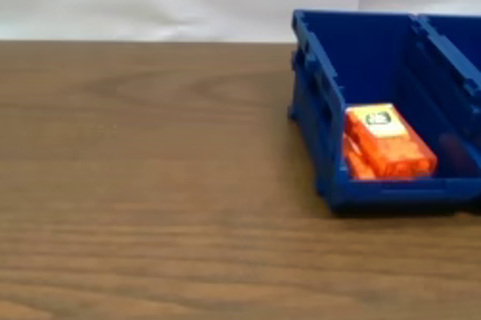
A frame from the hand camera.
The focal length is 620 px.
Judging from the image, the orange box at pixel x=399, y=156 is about 62mm long.
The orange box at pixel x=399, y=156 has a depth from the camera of 384mm.
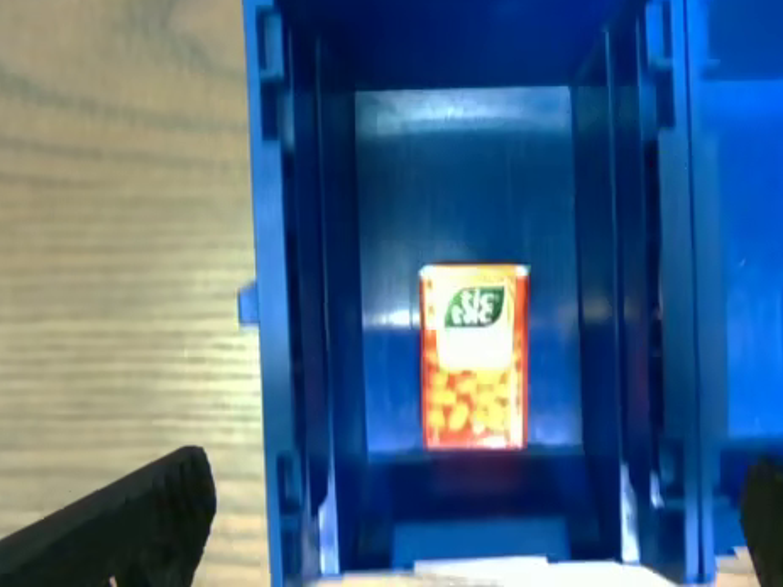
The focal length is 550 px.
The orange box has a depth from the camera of 168mm.
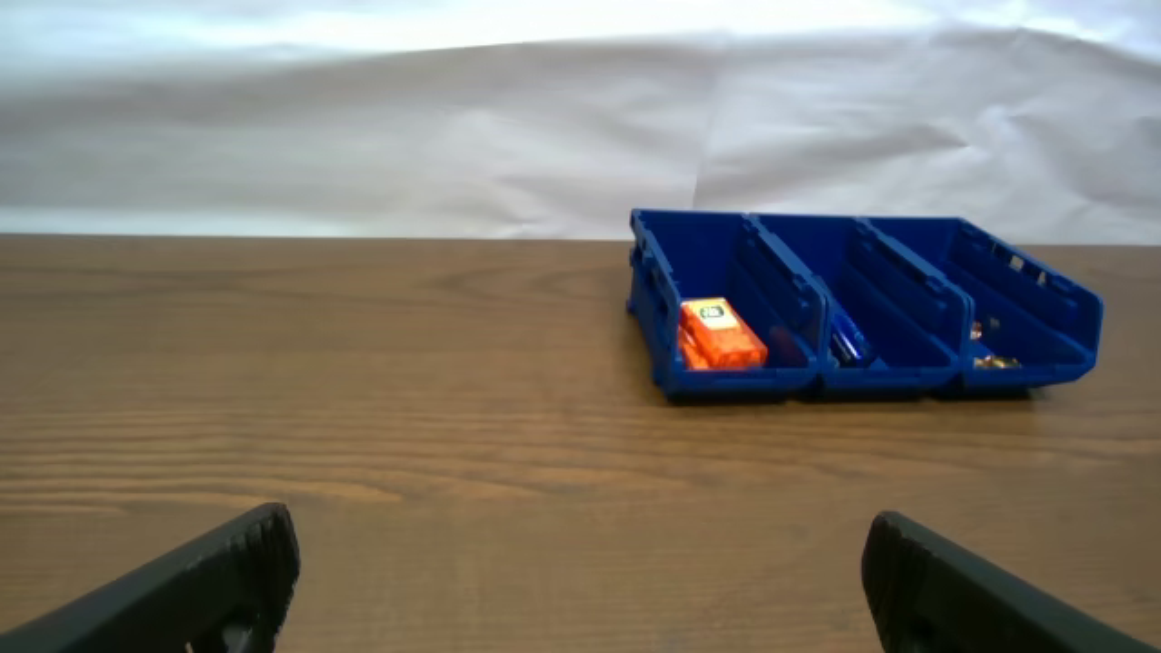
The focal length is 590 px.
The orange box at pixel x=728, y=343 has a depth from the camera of 387mm.
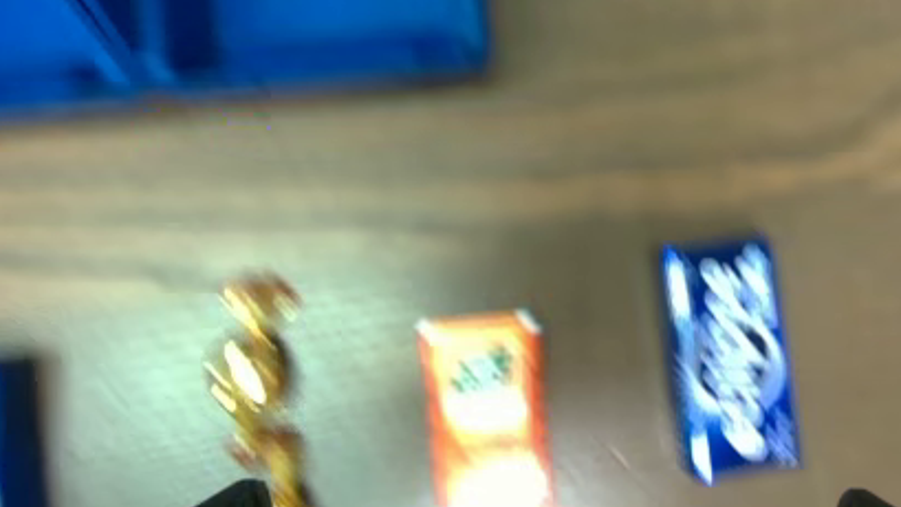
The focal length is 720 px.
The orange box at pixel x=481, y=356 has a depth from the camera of 235mm.
